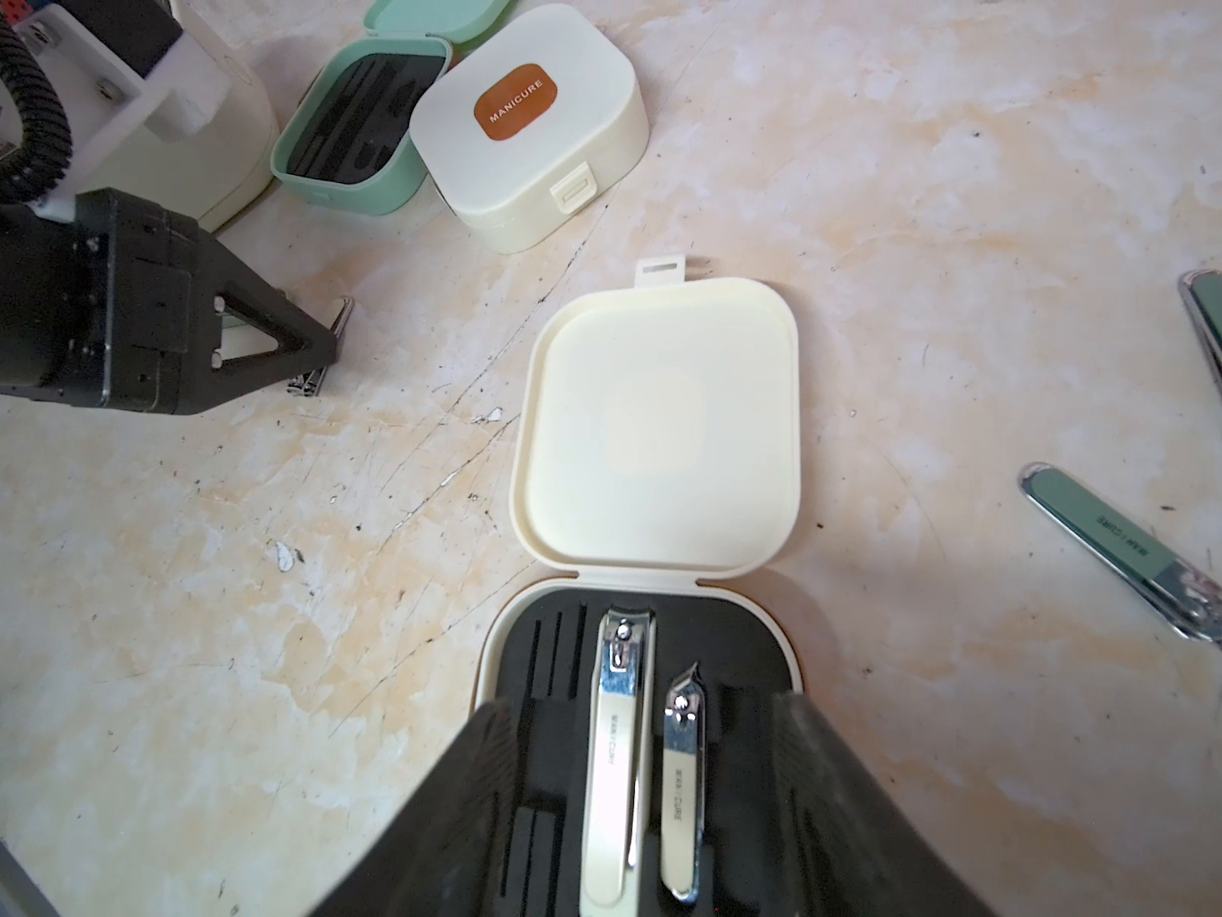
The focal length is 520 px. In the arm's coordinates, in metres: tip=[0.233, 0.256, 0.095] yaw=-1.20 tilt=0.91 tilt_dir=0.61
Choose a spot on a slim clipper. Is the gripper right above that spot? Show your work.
Slim clipper: pixel (1179, 590)
Going straight down, the gripper lands at: (702, 725)
Offset right in the image ≈ 0.132 m
Offset up in the image ≈ 0.034 m
Image right, in the arm's axes = (cos(yaw), sin(yaw)) = (cos(-1.20), sin(-1.20)) = (0.362, -0.932)
Image up, in the arm's axes = (-sin(yaw), cos(yaw)) = (0.932, 0.362)
Move = offset right × image right + offset up × image up = 0.132 × (0.362, -0.932) + 0.034 × (0.932, 0.362) = (0.079, -0.111) m
Goal = tip + move = (0.233, 0.256) + (0.079, -0.111) = (0.312, 0.145) m
Distance to move = √(0.079² + (-0.111)²) = 0.136 m
Lined up (within 0.02 m)? 0.136 ≥ 0.02, so no
